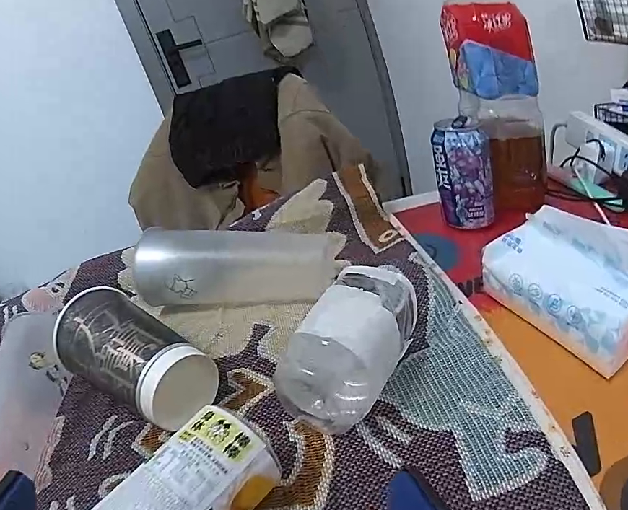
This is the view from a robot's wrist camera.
Input: Say which is nearer to the lens: the point at <407, 34> or the point at <136, 332>.
Output: the point at <136, 332>
Input: Need the closer of the point at <77, 40> and the point at <63, 263> to the camera.
Output: the point at <77, 40>
Input: I need the actual distance from the point at <77, 40> to the point at <136, 332>, not the on-screen one.
Output: 158.9 cm
